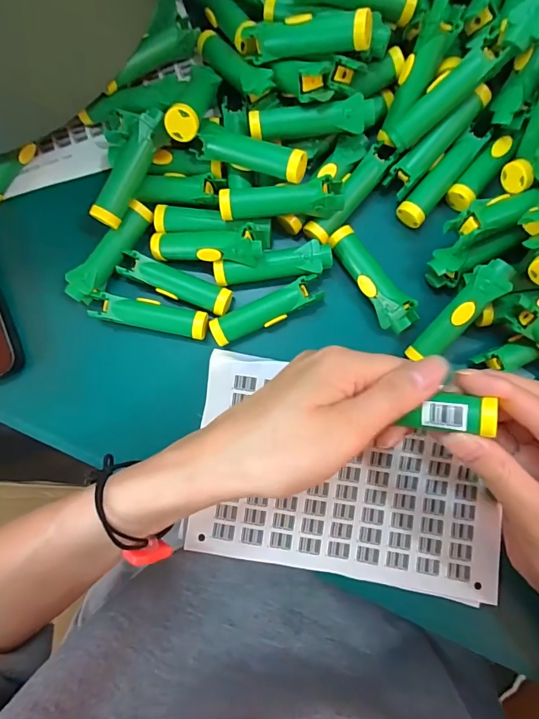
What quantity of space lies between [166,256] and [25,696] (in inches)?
10.10

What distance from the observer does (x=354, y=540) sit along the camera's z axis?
28.5 cm

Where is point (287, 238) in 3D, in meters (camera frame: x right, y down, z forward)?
(0.013, -0.090, 0.306)

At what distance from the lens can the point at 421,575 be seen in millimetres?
279

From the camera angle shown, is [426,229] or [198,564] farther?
[198,564]

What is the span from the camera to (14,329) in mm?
304

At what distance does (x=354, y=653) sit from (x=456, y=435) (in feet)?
0.76

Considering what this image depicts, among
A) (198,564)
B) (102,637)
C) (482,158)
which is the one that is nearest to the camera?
(102,637)

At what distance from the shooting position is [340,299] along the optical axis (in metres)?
0.31

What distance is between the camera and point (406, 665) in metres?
0.33

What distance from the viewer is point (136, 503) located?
195mm

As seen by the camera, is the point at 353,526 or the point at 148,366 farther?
the point at 148,366

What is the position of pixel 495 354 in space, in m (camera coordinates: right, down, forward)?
(0.147, -0.003, 0.269)

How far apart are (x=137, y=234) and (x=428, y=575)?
0.31m

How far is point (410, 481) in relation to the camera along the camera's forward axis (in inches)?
11.27

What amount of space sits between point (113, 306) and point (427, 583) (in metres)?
0.28

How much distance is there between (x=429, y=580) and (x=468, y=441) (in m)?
0.13

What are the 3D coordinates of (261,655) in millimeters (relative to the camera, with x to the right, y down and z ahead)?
(-6, 214, 299)

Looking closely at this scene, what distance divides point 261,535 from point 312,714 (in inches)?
3.96

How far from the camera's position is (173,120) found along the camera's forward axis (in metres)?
0.25

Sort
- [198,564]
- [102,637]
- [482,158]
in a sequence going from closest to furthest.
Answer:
1. [102,637]
2. [482,158]
3. [198,564]

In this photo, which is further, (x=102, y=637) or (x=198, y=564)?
(x=198, y=564)

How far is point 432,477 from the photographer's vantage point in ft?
0.94
